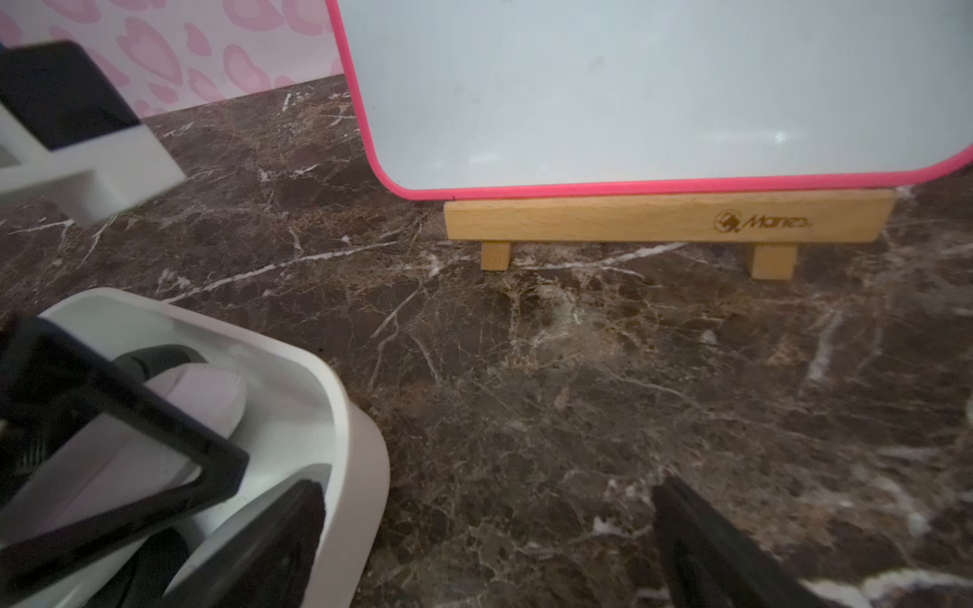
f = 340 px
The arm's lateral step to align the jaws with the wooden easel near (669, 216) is 8.5 cm right.
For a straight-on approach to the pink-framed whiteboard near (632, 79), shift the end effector 6.5 cm right and 10.4 cm up.
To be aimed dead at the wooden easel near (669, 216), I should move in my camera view up.
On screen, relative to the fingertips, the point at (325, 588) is lower.
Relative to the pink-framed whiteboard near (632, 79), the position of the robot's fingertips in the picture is lower.
